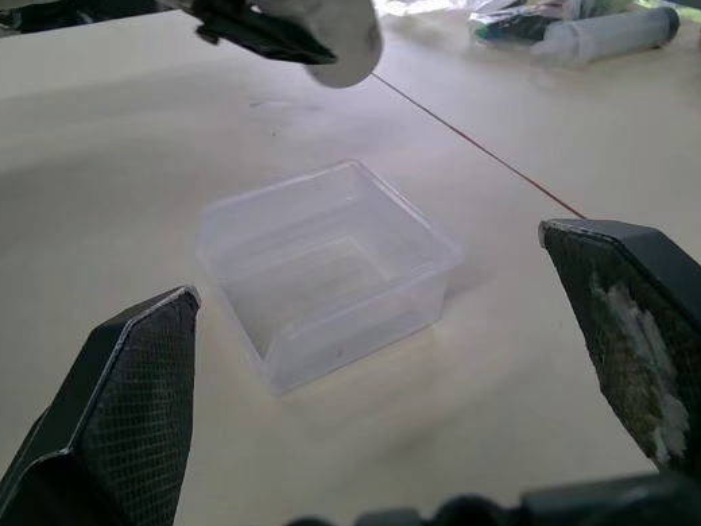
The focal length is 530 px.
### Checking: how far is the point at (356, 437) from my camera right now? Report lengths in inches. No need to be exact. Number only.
9

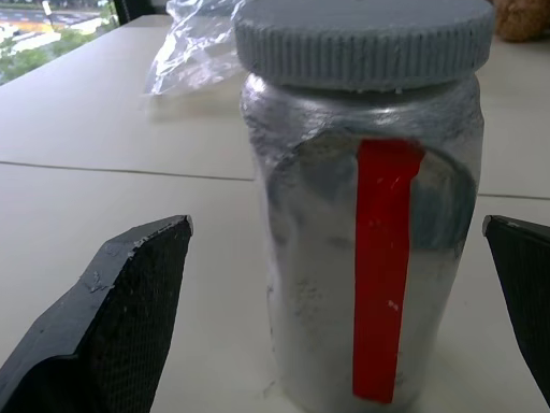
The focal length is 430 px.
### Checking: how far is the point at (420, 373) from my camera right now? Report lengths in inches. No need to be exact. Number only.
4

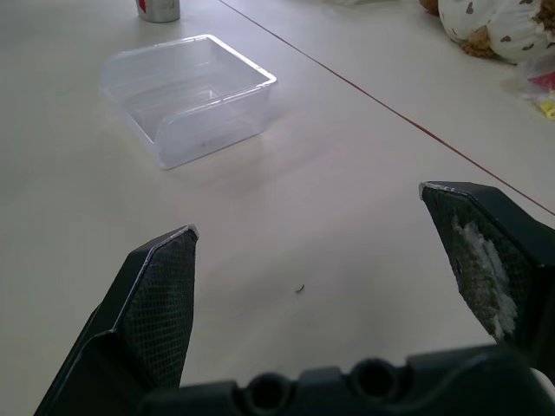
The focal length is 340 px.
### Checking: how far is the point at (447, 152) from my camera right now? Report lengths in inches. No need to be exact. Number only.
11

